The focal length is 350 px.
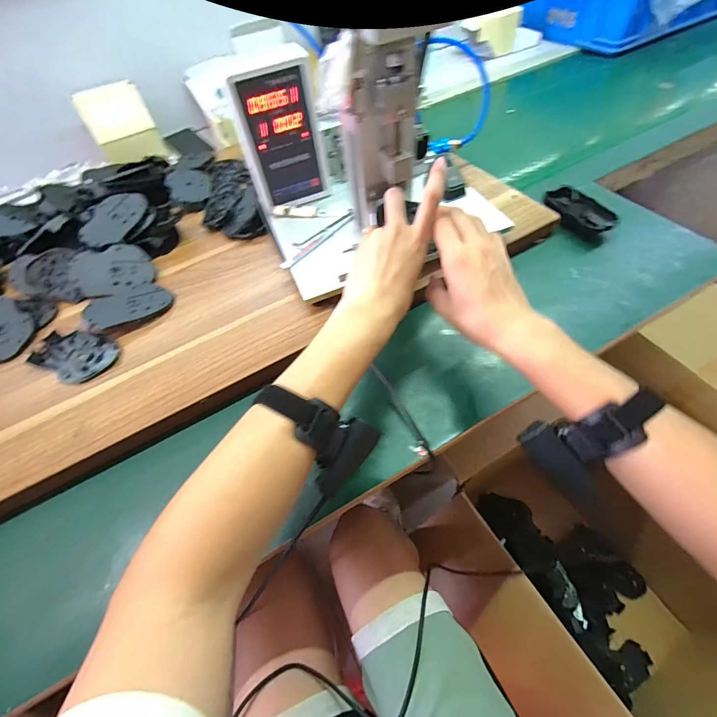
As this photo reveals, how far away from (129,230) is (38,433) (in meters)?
0.330

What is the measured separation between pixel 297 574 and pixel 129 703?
0.346 meters

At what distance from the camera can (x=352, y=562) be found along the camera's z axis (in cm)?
47.0

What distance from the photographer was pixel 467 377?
0.425m

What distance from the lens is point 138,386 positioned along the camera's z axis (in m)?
0.419

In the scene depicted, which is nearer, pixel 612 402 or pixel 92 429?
pixel 612 402

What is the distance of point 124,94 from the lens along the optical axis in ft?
2.494

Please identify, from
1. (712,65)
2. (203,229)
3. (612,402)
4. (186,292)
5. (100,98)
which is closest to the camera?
(612,402)

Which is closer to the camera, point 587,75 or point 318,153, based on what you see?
point 318,153

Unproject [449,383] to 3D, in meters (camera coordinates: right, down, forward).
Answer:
(0.111, 0.031, 0.423)

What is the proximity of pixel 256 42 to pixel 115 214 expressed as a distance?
62.6 cm

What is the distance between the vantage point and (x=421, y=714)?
351 millimetres

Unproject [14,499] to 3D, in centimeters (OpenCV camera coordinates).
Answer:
(-35.4, 14.5, 35.2)

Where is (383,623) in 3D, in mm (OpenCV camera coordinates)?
(30, 313, 405)

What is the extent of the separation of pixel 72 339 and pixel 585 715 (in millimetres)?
907

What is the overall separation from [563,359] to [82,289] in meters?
0.627

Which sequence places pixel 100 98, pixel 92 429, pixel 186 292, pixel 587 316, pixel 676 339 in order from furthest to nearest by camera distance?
pixel 676 339 > pixel 100 98 > pixel 186 292 > pixel 587 316 > pixel 92 429

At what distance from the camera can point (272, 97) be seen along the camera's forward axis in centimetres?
45.3

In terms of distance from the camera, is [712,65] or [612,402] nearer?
[612,402]

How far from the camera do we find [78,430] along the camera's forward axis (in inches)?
15.25

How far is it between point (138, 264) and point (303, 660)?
0.594 m

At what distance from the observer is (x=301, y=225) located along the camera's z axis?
1.756 feet

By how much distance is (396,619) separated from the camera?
40.3 cm
